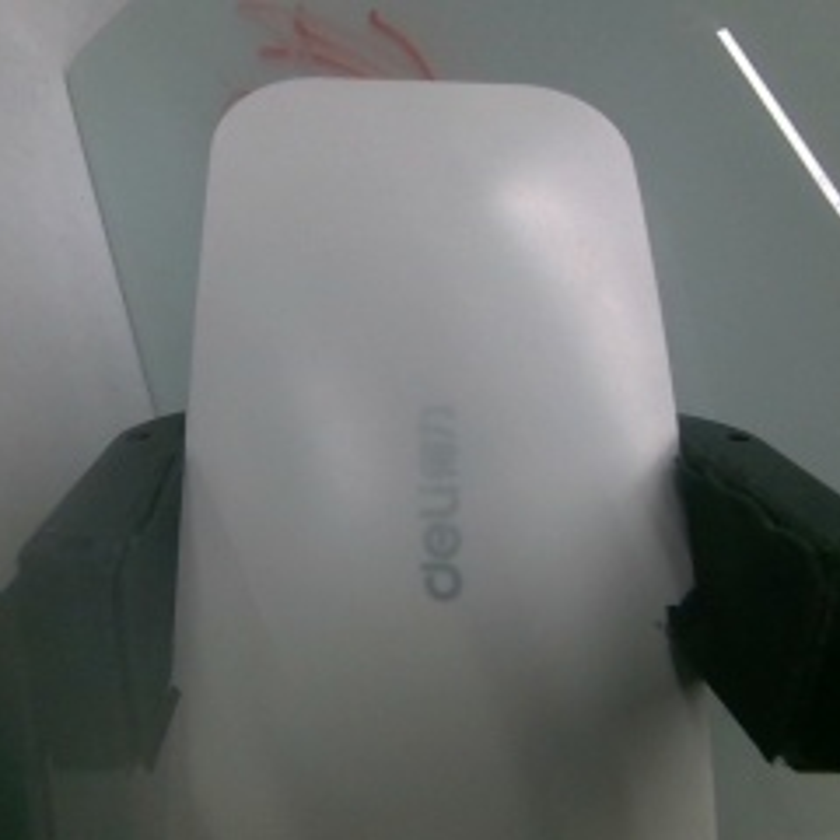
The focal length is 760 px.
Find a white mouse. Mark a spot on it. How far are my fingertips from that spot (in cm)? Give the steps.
Where the fingertips would meet: at (422, 478), depth ≈ 11.2 cm
White mouse: at (432, 558), depth ≈ 7.4 cm
Forward = object depth − fingertip depth = 7.4 − 11.2 = -3.8 cm
Right of the fingertips ≈ -0.2 cm
Down from the fingertips ≈ 0.5 cm
Distance = √(forward² + right² + down²) = √((-3.8)² + (-0.2)² + 0.5²) = 3.8 cm
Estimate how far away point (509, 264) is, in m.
0.085
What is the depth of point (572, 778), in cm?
7.0
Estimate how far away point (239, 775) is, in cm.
7.0
